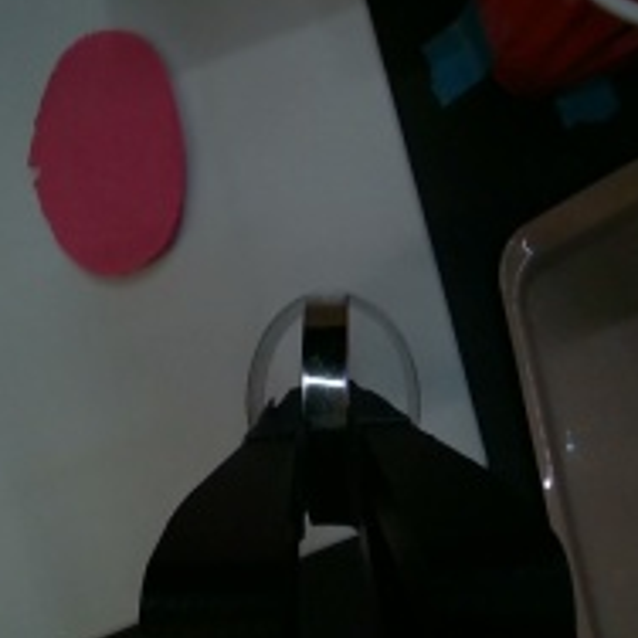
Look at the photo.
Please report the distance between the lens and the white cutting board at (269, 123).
26.0 cm.
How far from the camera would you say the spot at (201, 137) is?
26.2 cm.
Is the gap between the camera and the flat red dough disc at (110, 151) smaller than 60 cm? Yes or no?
Yes.
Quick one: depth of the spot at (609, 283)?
25.7 cm.
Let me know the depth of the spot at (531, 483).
25.1 cm.
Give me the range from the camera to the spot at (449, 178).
25.7 cm.
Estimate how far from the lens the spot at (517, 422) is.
25.6 cm.
